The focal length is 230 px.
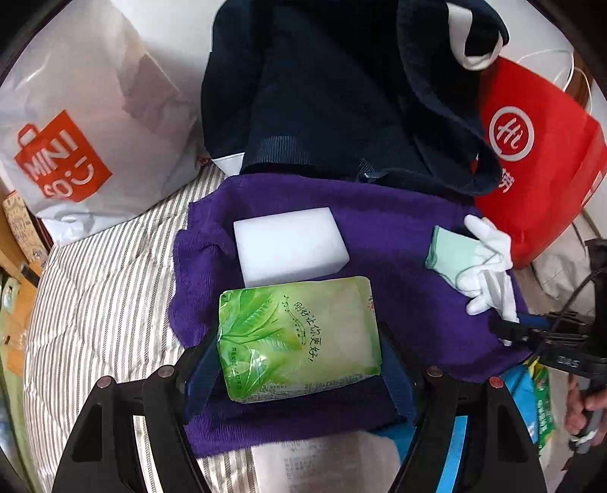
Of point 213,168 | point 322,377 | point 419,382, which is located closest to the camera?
point 419,382

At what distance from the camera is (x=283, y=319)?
9.8 centimetres

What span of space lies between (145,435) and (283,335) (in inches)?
5.82

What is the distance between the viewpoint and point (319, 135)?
225 millimetres

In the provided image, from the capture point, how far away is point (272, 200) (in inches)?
8.39

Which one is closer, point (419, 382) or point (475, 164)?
point (419, 382)

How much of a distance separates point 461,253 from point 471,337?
0.305 feet

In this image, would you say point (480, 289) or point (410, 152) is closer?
point (480, 289)

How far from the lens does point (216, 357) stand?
0.306 feet

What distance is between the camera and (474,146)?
0.190 metres

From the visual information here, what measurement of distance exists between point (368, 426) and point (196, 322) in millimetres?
122

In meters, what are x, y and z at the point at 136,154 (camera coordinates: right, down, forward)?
(-0.149, -0.099, 0.155)

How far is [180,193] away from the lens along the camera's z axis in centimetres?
24.2

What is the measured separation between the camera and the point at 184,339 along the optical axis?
122mm

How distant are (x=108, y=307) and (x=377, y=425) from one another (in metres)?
0.235

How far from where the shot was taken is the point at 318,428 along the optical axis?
0.352 feet

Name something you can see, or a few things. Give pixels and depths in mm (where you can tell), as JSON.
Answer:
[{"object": "red bag", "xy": [538, 159]}, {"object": "white Miniso bag", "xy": [87, 144]}, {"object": "navy garment", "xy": [334, 95], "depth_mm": 219}, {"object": "white foam block", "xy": [288, 247], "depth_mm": 169}, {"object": "purple towel", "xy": [398, 235], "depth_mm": 236}, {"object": "green tissue pack", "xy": [299, 334], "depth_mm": 96}]

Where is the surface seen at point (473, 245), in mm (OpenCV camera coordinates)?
(196, -21, 209)
